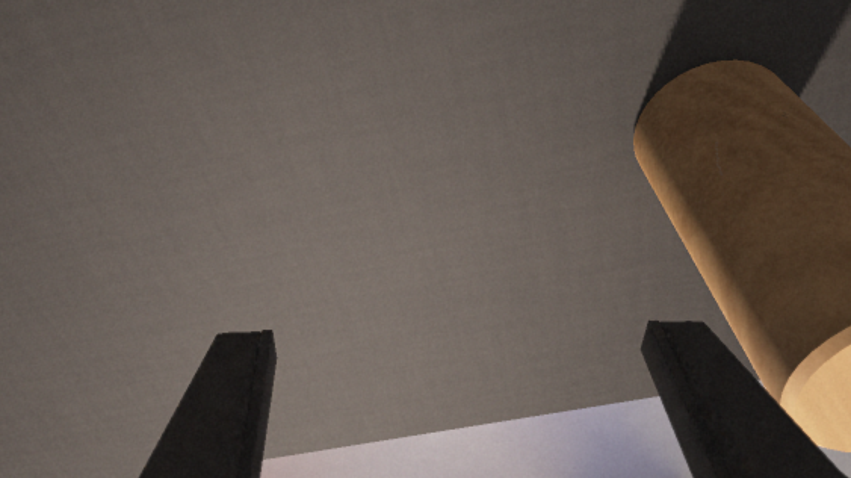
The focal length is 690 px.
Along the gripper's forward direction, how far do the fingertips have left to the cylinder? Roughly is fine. Approx. 0.01 m.
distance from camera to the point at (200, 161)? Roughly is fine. Approx. 0.16 m.
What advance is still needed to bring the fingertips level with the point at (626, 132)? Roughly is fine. Approx. 0.07 m.
